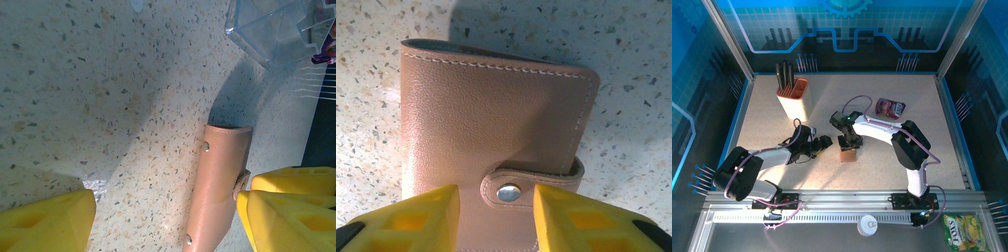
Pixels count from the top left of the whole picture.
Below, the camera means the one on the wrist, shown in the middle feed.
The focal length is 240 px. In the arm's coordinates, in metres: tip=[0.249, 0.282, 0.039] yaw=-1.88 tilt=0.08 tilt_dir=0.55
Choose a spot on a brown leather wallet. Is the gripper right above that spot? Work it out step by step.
Brown leather wallet: pixel (492, 118)
Going straight down, the gripper lands at: (496, 188)
Error right in the image ≈ -0.002 m
Error up in the image ≈ 0.031 m
Image right, in the arm's axes = (cos(yaw), sin(yaw)) = (cos(-1.88), sin(-1.88)) = (-0.304, -0.953)
Image up, in the arm's axes = (-sin(yaw), cos(yaw)) = (0.953, -0.304)
Move = error right * image right + error up * image up = -0.002 * (-0.304, -0.953) + 0.031 * (0.953, -0.304) = (0.030, -0.008) m
Goal = tip + move = (0.249, 0.282) + (0.030, -0.008) = (0.279, 0.274) m
Distance to move = sqrt(0.030^2 + (-0.008)^2) = 0.031 m
Lined up (within 0.02 m)? 0.031 >= 0.02, so no
